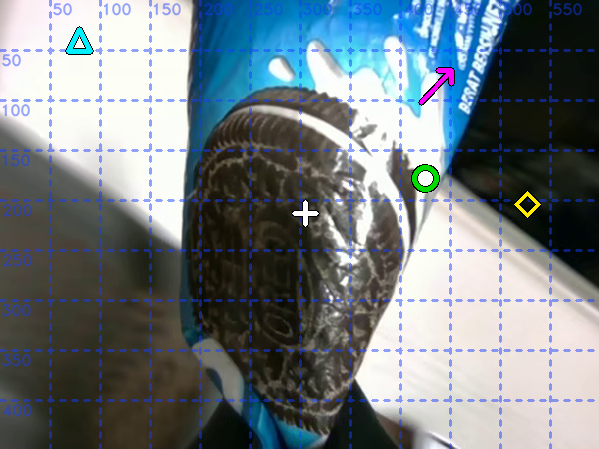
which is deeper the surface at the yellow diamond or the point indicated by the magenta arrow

the surface at the yellow diamond

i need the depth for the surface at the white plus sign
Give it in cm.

6.4 centimetres

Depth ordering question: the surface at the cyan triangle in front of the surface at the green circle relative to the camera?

no

